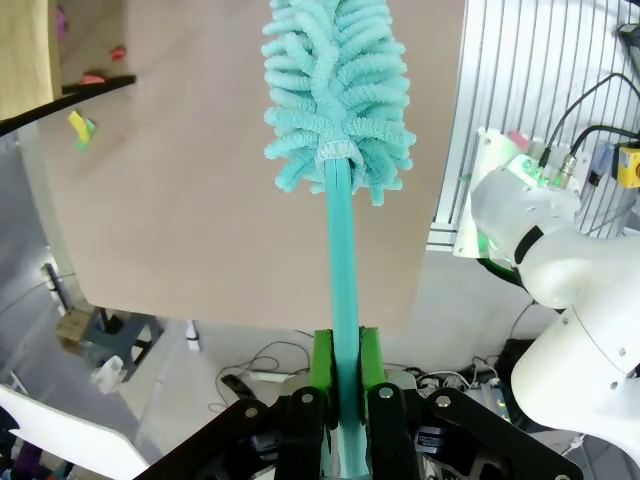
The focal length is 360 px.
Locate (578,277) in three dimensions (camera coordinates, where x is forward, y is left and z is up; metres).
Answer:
(0.343, -0.291, -0.036)

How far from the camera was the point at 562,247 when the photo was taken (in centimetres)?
37.6

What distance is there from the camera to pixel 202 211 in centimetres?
48.3

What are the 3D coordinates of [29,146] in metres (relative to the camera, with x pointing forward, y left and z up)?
(1.333, 1.469, 0.498)

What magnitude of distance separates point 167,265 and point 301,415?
50.2 cm

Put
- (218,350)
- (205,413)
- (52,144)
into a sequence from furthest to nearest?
(205,413) → (218,350) → (52,144)

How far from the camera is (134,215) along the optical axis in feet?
1.608

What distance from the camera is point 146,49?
14.37 inches

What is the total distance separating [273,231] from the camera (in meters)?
0.496

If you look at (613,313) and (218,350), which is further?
(218,350)

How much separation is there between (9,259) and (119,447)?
5.193 feet

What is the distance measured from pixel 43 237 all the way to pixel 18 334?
1.169 m

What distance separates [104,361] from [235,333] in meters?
0.716

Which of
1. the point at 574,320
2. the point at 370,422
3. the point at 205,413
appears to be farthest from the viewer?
the point at 205,413

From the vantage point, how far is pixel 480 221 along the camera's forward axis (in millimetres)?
588

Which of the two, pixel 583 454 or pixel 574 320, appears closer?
pixel 574 320

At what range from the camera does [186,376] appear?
2120 mm

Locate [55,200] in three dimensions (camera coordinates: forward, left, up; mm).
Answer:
(482, 444, 76)

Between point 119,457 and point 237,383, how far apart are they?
1.037m

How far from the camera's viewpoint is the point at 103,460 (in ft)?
3.704

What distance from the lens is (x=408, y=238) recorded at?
492 millimetres

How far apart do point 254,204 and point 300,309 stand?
0.190m

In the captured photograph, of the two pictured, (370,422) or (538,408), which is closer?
(370,422)
